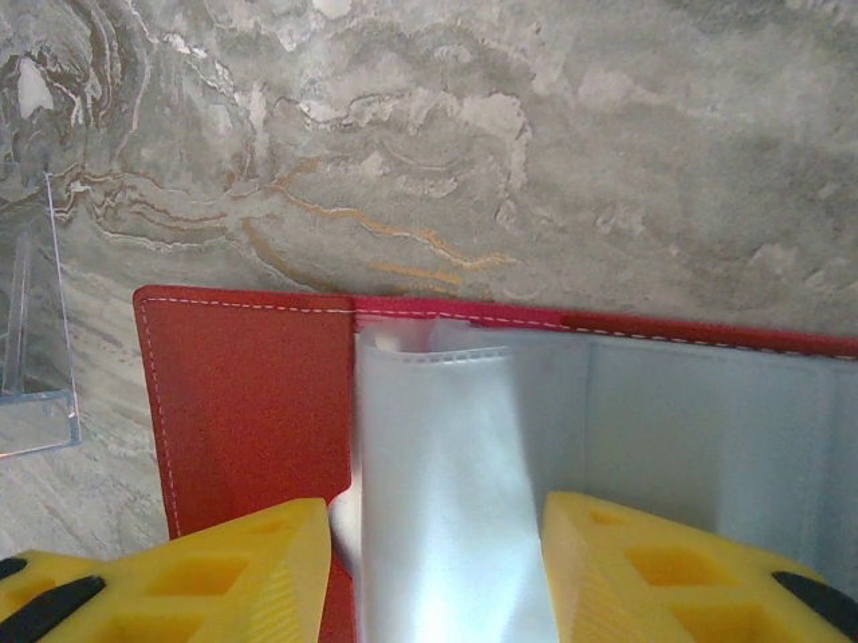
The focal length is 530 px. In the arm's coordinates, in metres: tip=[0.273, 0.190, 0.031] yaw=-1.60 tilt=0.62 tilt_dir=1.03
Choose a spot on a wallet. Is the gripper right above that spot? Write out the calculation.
Wallet: pixel (251, 375)
Where the gripper would land: (452, 506)
Error right in the image ≈ -0.053 m
Error up in the image ≈ 0.018 m
Image right, in the arm's axes = (cos(yaw), sin(yaw)) = (cos(-1.60), sin(-1.60)) = (-0.029, -1.000)
Image up, in the arm's axes = (-sin(yaw), cos(yaw)) = (1.000, -0.029)
Move = error right × image right + error up × image up = -0.053 × (-0.029, -1.000) + 0.018 × (1.000, -0.029) = (0.020, 0.052) m
Target = tip + move = (0.273, 0.190) + (0.020, 0.052) = (0.293, 0.242) m
Length of the move = √(0.020² + 0.052²) = 0.056 m
Lined up (within 0.02 m)? 0.056 ≥ 0.02, so no
